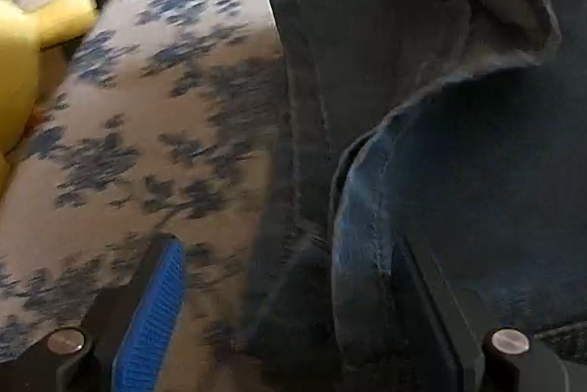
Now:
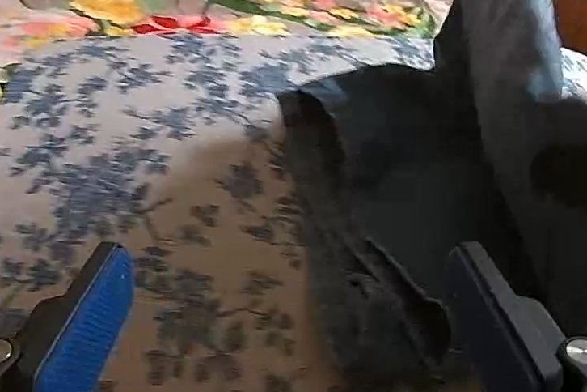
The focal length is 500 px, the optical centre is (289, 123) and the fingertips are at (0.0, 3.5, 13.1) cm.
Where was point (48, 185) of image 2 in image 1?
[196, 88]
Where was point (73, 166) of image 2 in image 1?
[225, 68]
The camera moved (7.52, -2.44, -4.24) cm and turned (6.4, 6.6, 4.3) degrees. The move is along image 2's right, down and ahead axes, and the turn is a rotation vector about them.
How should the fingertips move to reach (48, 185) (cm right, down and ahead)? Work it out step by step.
Match in image 1: (196, 88)
Lens distortion: too large to triangulate
Estimated depth ≈ 29.2 cm
Right of the camera ≈ -15.4 cm
Down from the camera ≈ 3.9 cm
Offset = (right, down, depth) - fingertips = (-15.4, 3.9, 29.2) - (0.0, 3.5, 13.1) = (-15.4, 0.4, 16.1) cm
Would closing now pinch that exact spot? no
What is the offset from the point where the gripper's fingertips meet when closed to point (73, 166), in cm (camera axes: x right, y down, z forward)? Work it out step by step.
Match in image 1: (225, 68)
Lens distortion: too large to triangulate
Estimated depth ≈ 31.1 cm
Right of the camera ≈ -14.4 cm
Down from the camera ≈ 2.8 cm
Offset = (right, down, depth) - fingertips = (-14.4, 2.8, 31.1) - (0.0, 3.5, 13.1) = (-14.4, -0.7, 18.0) cm
Would closing now pinch that exact spot? no
